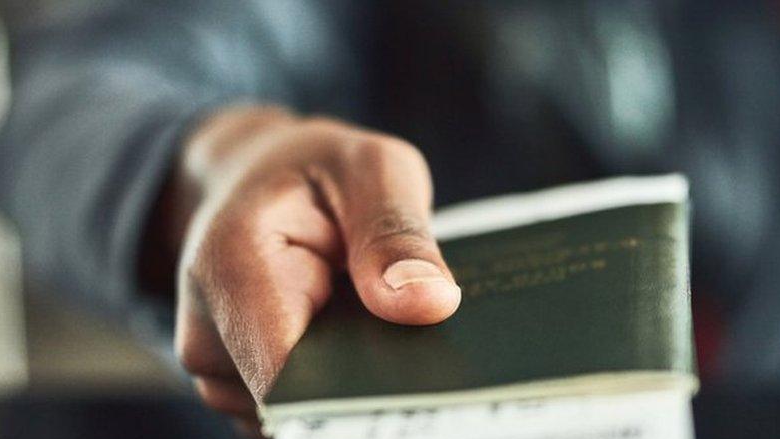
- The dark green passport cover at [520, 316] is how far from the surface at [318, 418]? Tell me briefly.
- It's about 5.1 cm.
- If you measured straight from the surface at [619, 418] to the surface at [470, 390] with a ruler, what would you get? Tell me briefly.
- The distance is about 3.1 cm.
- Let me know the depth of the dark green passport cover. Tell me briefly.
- Estimated at 32.9 cm.
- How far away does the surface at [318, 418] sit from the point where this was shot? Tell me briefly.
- 30.8 cm from the camera.
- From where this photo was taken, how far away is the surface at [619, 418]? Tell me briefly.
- I'd say 29.4 cm.
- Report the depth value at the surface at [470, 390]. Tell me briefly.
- It's about 30.4 cm away.
